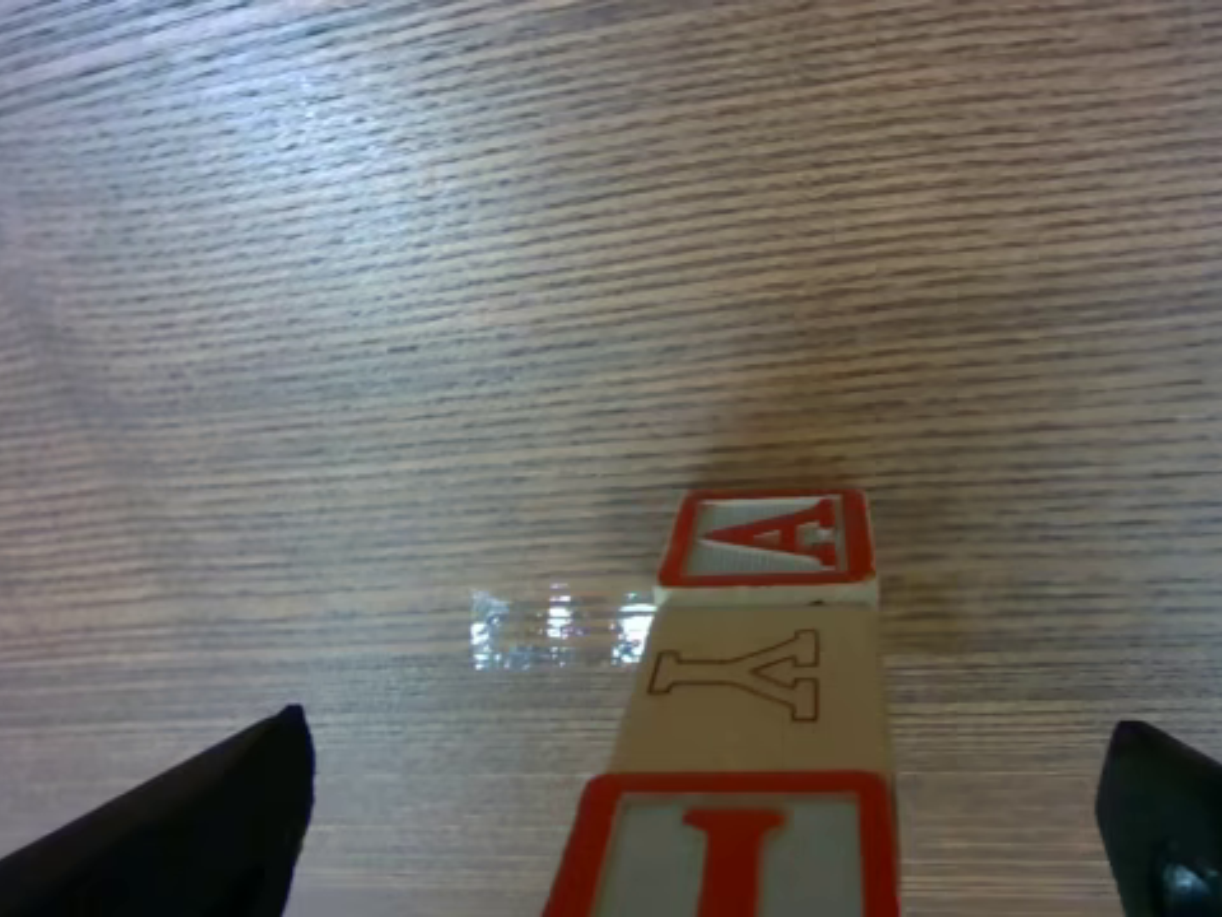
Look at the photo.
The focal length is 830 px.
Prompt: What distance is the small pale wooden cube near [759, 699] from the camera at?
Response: 0.092 meters

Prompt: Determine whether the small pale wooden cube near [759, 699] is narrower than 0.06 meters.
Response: Yes

